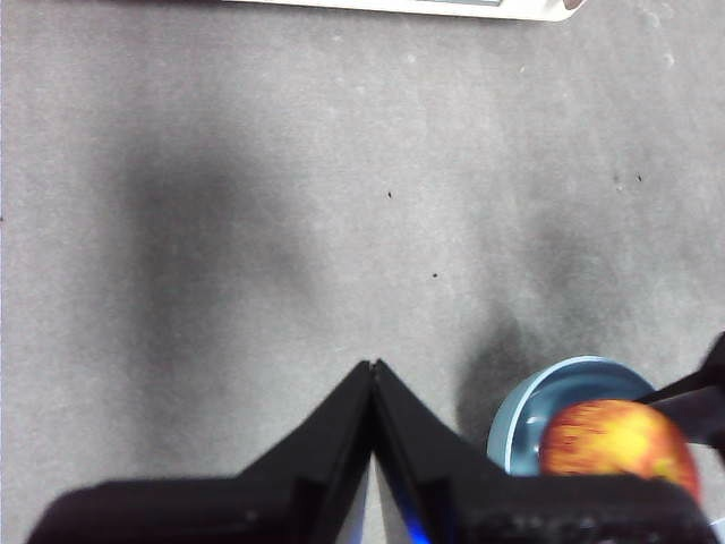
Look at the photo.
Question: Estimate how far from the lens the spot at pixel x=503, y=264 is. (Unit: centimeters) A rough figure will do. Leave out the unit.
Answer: 36

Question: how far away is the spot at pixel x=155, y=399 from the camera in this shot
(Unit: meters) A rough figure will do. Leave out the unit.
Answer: 0.27

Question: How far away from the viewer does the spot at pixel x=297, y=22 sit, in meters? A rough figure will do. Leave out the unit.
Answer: 0.35

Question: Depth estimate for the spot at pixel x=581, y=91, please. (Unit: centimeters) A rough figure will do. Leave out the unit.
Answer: 42

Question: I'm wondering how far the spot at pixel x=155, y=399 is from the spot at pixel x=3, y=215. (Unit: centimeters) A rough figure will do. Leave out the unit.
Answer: 12

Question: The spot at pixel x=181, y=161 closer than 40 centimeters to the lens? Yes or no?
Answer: Yes.

